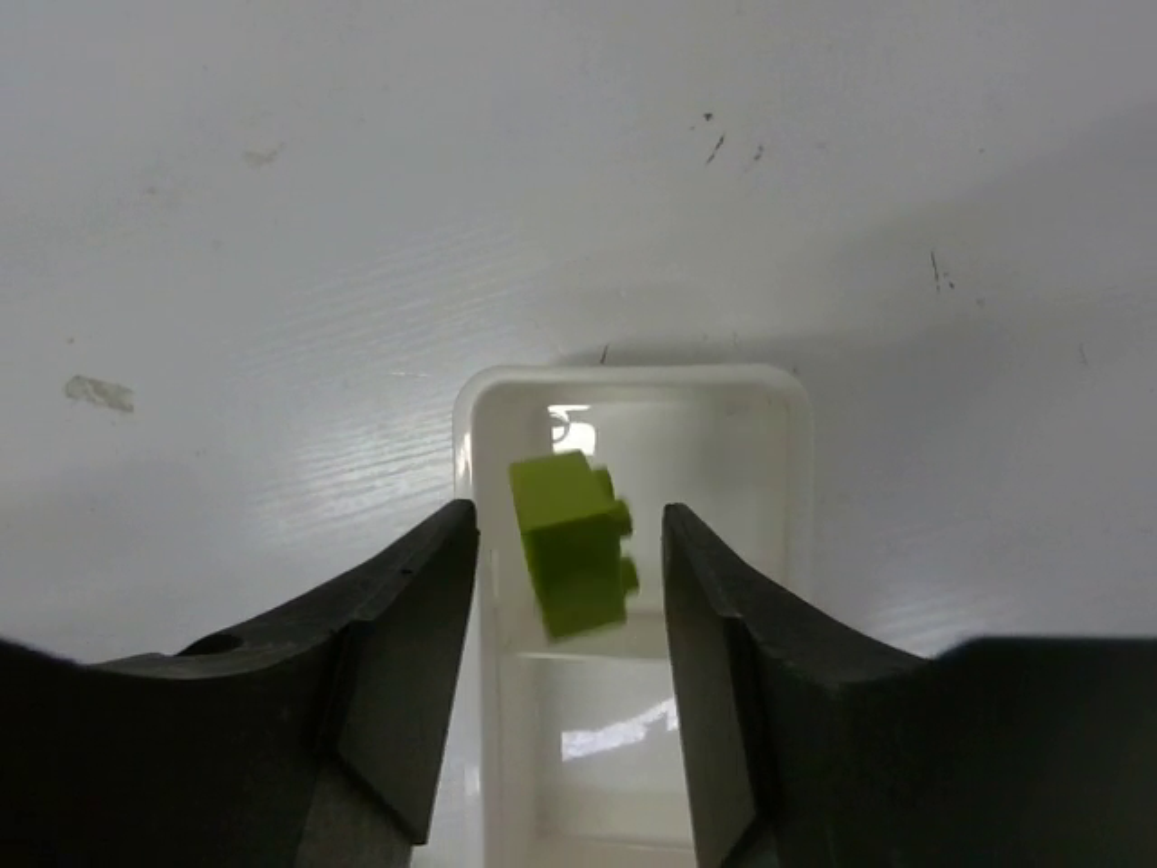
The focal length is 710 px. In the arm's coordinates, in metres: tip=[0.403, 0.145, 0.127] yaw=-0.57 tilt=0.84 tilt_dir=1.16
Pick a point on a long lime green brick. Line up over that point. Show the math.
Long lime green brick: at (572, 516)
Spot straight below the gripper: (580, 509)
Error right in the picture ≈ -0.003 m
Error up in the picture ≈ -0.002 m
Picture right, in the arm's axes = (cos(yaw), sin(yaw)) = (cos(-0.57), sin(-0.57)) = (0.842, -0.540)
Picture up, in the arm's axes = (-sin(yaw), cos(yaw)) = (0.540, 0.842)
Move = error right × picture right + error up × picture up = -0.003 × (0.842, -0.540) + (-0.002) × (0.540, 0.842) = (-0.004, 0.000) m
Goal = tip + move = (0.403, 0.145) + (-0.004, 0.000) = (0.399, 0.145) m
Length of the move = √((-0.004)² + 0.000²) = 0.004 m
Lined up before moving (within 0.02 m)? 0.004 < 0.02, so yes
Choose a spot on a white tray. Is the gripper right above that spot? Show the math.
White tray: at (584, 787)
Spot straight below the gripper: (580, 509)
Error right in the picture ≈ -0.017 m
Error up in the picture ≈ -0.121 m
Picture right, in the arm's axes = (cos(yaw), sin(yaw)) = (cos(-0.57), sin(-0.57)) = (0.842, -0.540)
Picture up, in the arm's axes = (-sin(yaw), cos(yaw)) = (0.540, 0.842)
Move = error right × picture right + error up × picture up = -0.017 × (0.842, -0.540) + (-0.121) × (0.540, 0.842) = (-0.080, -0.093) m
Goal = tip + move = (0.403, 0.145) + (-0.080, -0.093) = (0.323, 0.052) m
Length of the move = √((-0.080)² + (-0.093)²) = 0.123 m
Lined up (within 0.02 m)? 0.123 ≥ 0.02, so no
